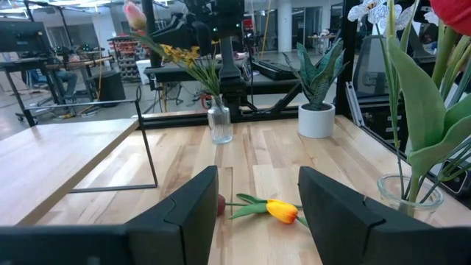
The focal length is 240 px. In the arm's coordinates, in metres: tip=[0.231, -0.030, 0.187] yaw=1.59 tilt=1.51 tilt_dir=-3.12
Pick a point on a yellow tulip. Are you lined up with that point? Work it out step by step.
Yellow tulip: at (280, 209)
Where the gripper would land if lowered vertically: below the picture
Offset right in the picture ≈ 0.043 m
Offset up in the picture ≈ 0.212 m
Picture right, in the arm's axes = (cos(yaw), sin(yaw)) = (cos(1.59), sin(1.59)) = (-0.019, 1.000)
Picture up, in the arm's axes = (-sin(yaw), cos(yaw)) = (-1.000, -0.019)
Move = offset right * picture right + offset up * picture up = 0.043 * (-0.019, 1.000) + 0.212 * (-1.000, -0.019) = (-0.213, 0.039) m
Goal = tip + move = (0.231, -0.030) + (-0.213, 0.039) = (0.018, 0.009) m
Length of the move = sqrt((-0.213)^2 + 0.039^2) = 0.217 m
Lined up (within 0.02 m)? 0.217 >= 0.02, so no
